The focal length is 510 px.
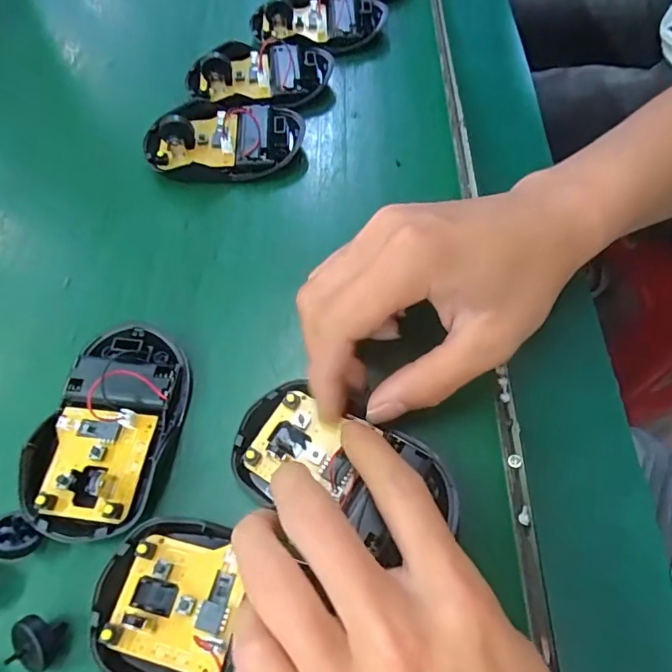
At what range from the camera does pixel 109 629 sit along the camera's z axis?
18.6cm

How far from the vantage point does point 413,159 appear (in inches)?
12.40

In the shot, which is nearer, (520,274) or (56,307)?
(520,274)

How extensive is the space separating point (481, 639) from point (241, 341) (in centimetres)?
16.9

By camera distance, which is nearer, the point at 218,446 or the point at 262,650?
the point at 262,650

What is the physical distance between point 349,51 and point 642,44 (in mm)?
536

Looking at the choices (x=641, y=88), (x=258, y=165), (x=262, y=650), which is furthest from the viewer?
(x=641, y=88)

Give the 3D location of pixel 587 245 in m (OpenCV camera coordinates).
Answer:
(0.107, -0.038, 0.215)

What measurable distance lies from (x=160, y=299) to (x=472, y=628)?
0.697ft

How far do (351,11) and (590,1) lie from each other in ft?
1.52

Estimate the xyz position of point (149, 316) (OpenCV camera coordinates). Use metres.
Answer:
(-0.099, -0.010, 0.268)

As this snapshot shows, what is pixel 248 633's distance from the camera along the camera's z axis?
0.496ft

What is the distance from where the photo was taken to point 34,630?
0.599 feet

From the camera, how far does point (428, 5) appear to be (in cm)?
39.3

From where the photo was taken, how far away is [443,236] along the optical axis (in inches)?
7.54

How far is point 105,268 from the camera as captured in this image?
0.28 m

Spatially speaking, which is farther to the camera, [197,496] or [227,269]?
[227,269]

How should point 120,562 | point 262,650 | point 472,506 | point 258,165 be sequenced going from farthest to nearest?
point 258,165
point 472,506
point 120,562
point 262,650

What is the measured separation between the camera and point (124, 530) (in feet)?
0.68

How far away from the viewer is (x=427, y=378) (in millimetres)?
210

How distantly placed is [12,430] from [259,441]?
12.5cm

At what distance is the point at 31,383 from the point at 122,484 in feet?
0.28

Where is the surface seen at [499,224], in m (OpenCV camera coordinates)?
(0.064, -0.044, 0.198)
